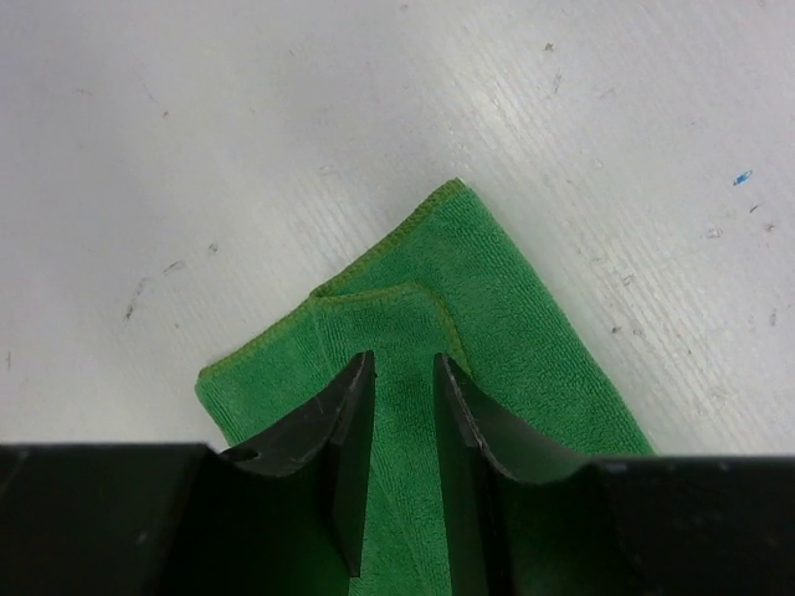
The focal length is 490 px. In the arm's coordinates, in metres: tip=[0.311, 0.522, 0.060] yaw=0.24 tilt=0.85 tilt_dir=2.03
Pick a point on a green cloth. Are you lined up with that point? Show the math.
Green cloth: at (445, 284)
Where the gripper would land, going straight down: (425, 349)
Gap right in the image ≈ 0.008 m
Gap up in the image ≈ 0.024 m
Image right, in the arm's axes = (cos(yaw), sin(yaw)) = (cos(0.24), sin(0.24)) = (0.971, 0.238)
Image up, in the arm's axes = (-sin(yaw), cos(yaw)) = (-0.238, 0.971)
Move = gap right * image right + gap up * image up = 0.008 * (0.971, 0.238) + 0.024 * (-0.238, 0.971) = (0.002, 0.025) m
Target = tip + move = (0.311, 0.522) + (0.002, 0.025) = (0.313, 0.547) m
Length of the move = sqrt(0.002^2 + 0.025^2) = 0.025 m
Lined up (within 0.02 m)? 0.025 >= 0.02, so no
